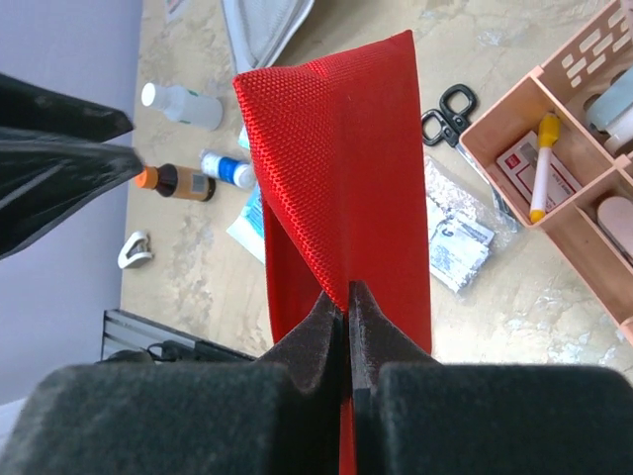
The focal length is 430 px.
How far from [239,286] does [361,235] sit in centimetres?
46.3

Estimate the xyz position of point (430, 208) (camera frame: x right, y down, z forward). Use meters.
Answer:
(0.109, -0.028, 0.400)

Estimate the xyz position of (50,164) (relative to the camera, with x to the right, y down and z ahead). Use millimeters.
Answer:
(-118, -32, 201)

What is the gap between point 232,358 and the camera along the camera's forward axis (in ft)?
1.898

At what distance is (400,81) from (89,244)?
74.8 cm

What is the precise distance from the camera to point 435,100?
408mm

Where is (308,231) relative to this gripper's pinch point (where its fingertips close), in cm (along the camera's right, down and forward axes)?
(-1.3, -1.9, -4.1)

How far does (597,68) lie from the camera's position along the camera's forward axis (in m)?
0.303

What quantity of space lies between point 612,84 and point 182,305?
0.591 meters

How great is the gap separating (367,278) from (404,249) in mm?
25

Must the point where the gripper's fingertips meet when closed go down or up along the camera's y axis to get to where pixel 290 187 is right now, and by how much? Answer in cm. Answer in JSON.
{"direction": "up", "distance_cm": 3.0}

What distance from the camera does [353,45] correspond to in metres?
0.473

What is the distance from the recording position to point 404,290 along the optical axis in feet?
0.532

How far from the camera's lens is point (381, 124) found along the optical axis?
134 mm

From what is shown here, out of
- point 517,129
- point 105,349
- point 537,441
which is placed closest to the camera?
point 537,441

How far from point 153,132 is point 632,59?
0.656m

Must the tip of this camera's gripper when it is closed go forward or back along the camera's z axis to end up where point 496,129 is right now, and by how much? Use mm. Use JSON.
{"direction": "forward", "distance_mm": 164}

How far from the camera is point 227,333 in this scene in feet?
1.939

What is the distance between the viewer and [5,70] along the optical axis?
654mm

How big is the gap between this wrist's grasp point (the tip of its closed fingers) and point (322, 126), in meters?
0.060

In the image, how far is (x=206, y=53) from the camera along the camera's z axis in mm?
641

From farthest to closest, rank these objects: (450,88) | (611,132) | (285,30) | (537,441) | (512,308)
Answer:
(285,30) > (450,88) > (512,308) > (611,132) > (537,441)

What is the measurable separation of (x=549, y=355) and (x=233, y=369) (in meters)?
0.368

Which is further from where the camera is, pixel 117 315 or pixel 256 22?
pixel 117 315

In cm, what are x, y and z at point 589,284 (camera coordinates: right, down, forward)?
(19.6, 3.4, 29.0)

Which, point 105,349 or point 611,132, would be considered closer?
point 611,132

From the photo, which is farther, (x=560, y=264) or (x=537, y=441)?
(x=560, y=264)
